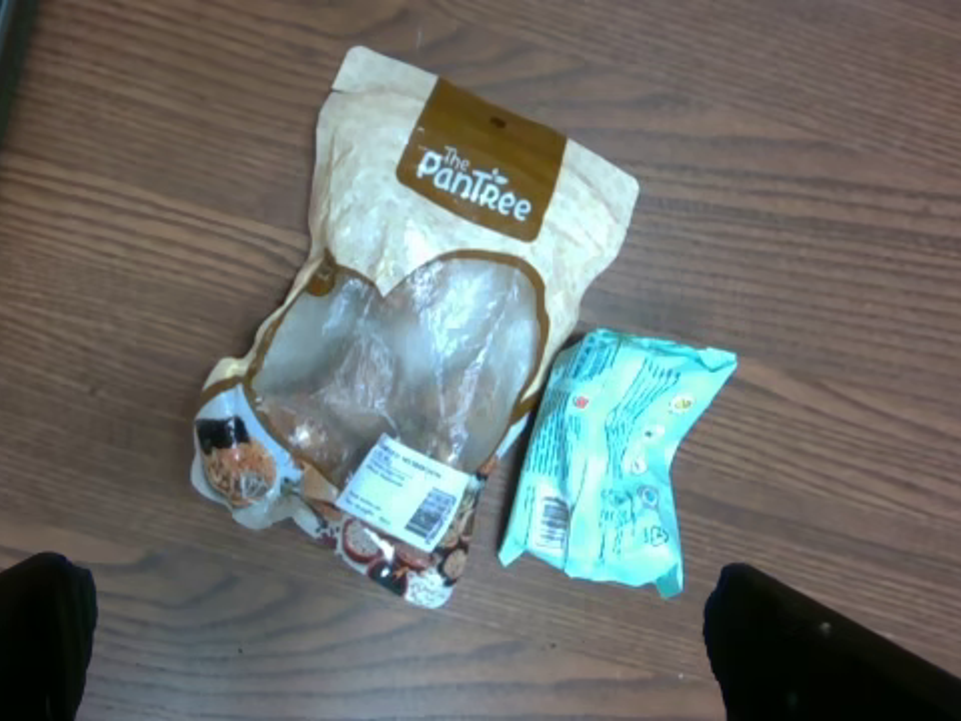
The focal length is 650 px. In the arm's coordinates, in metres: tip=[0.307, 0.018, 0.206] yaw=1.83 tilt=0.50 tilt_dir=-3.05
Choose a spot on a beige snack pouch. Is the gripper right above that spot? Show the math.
Beige snack pouch: at (363, 417)
Spot straight below the gripper: (351, 456)
Error right in the image ~ 0.005 m
Error up in the image ~ 0.017 m
Image right, in the arm's axes = (cos(yaw), sin(yaw)) = (cos(1.83), sin(1.83)) = (-0.256, 0.967)
Image up, in the arm's axes = (-sin(yaw), cos(yaw)) = (-0.967, -0.256)
Move = error right * image right + error up * image up = 0.005 * (-0.256, 0.967) + 0.017 * (-0.967, -0.256) = (-0.018, 0.000) m
Target = tip + move = (0.307, 0.018) + (-0.018, 0.000) = (0.289, 0.018) m
Distance to move = sqrt((-0.018)**2 + 0.000**2) = 0.018 m
Lined up (within 0.02 m)? 0.018 < 0.02, so yes
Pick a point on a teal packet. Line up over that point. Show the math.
Teal packet: at (635, 387)
Spot straight below the gripper: (351, 456)
Error right in the image ~ 0.124 m
Error up in the image ~ 0.031 m
Image right, in the arm's axes = (cos(yaw), sin(yaw)) = (cos(1.83), sin(1.83)) = (-0.256, 0.967)
Image up, in the arm's axes = (-sin(yaw), cos(yaw)) = (-0.967, -0.256)
Move = error right * image right + error up * image up = 0.124 * (-0.256, 0.967) + 0.031 * (-0.967, -0.256) = (-0.062, 0.112) m
Target = tip + move = (0.307, 0.018) + (-0.062, 0.112) = (0.245, 0.130) m
Distance to move = sqrt((-0.062)**2 + 0.112**2) = 0.128 m
Lined up before moving (within 0.02 m)? 0.128 >= 0.02, so no
